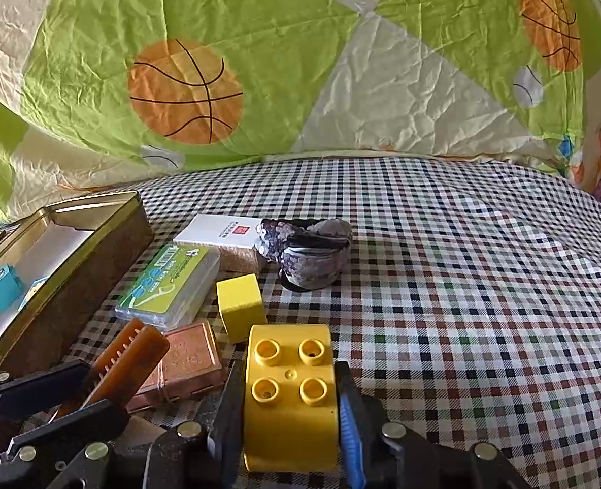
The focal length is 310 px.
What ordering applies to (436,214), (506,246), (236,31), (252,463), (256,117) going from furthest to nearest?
(256,117) > (236,31) > (436,214) > (506,246) > (252,463)

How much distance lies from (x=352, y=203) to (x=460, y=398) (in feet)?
0.73

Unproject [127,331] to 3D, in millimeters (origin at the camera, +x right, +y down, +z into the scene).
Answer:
(-83, 39, 128)

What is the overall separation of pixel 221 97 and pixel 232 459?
39.4cm

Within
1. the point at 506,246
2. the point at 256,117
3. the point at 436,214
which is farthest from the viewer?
the point at 256,117

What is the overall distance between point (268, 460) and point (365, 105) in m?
0.40

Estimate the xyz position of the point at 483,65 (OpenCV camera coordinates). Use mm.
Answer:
(249, -256, 324)

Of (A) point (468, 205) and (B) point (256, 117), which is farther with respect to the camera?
(B) point (256, 117)

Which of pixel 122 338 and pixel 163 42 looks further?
pixel 163 42

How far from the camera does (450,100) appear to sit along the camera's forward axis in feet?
1.18

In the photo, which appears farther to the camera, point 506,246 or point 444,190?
point 444,190

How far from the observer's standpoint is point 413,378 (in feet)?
0.49

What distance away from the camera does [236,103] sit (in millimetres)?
369

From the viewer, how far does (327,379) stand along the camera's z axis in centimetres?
9.8

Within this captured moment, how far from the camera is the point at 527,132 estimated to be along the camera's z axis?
0.36 m

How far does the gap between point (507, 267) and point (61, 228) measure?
1.641ft

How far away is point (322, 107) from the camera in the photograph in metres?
0.38

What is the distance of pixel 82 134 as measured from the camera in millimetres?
381

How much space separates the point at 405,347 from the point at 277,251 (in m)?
0.10

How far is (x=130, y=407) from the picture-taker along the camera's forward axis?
0.432 feet

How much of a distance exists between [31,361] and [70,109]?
39.0cm

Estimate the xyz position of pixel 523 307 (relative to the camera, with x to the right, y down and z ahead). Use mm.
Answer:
(161, 38, 179)

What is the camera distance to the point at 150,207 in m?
0.37
